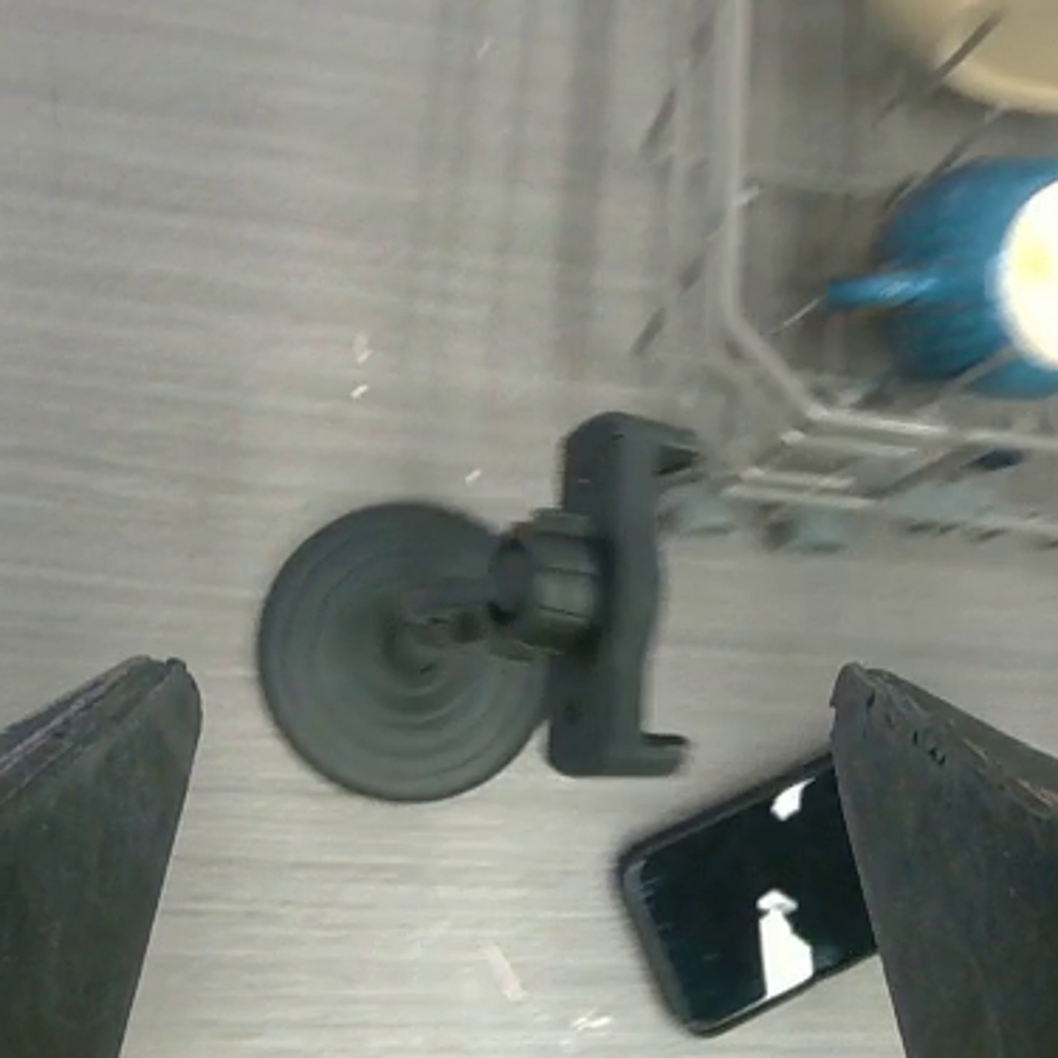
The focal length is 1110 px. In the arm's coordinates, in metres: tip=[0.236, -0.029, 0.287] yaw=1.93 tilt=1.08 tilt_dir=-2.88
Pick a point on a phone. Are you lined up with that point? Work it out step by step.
Phone: pixel (743, 898)
Spot straight below the gripper: (388, 731)
Offset right in the picture ≈ 0.135 m
Offset up in the picture ≈ -0.062 m
Picture right, in the arm's axes = (cos(yaw), sin(yaw)) = (cos(1.93), sin(1.93)) = (-0.352, 0.936)
Picture up, in the arm's axes = (-sin(yaw), cos(yaw)) = (-0.936, -0.352)
Move = offset right × picture right + offset up × picture up = 0.135 × (-0.352, 0.936) + (-0.062) × (-0.936, -0.352) = (0.011, 0.148) m
Target = tip + move = (0.236, -0.029) + (0.011, 0.148) = (0.247, 0.119) m
Length of the move = √(0.011² + 0.148²) = 0.148 m
Lined up (within 0.02 m)? 0.148 ≥ 0.02, so no
